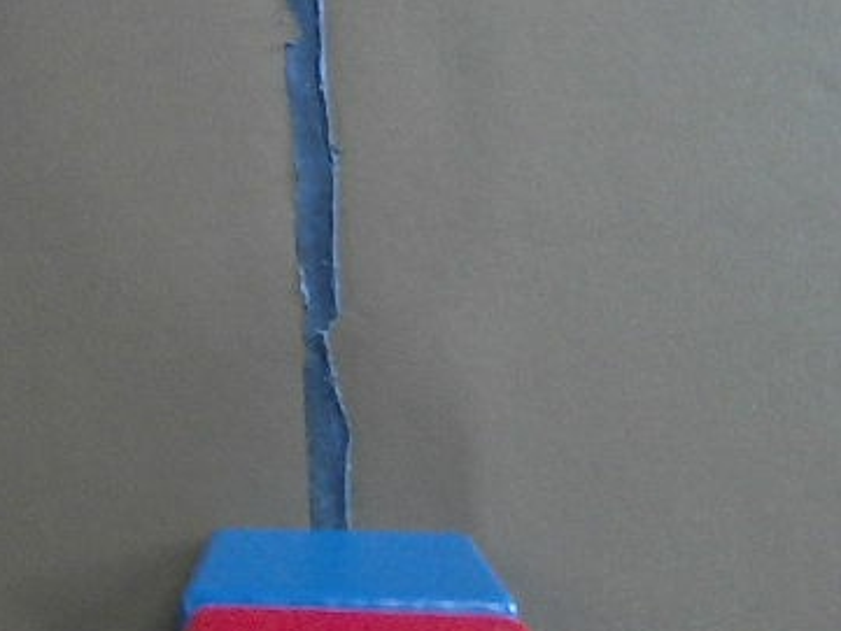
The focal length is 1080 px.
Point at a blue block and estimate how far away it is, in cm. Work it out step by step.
Position in the image: (371, 571)
Edges: (194, 575), (494, 573)
Apparent size = sqrt((494 - 194)**2 + (575 - 573)**2) = 300 px
True size ~ 5.0 cm
Distance from the camera = focal length * true size / apparent size = 1080 * 5.0 / 300 = 18.0 cm
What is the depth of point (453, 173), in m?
0.213
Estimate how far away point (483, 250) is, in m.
0.213
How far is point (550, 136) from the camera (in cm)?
21.3
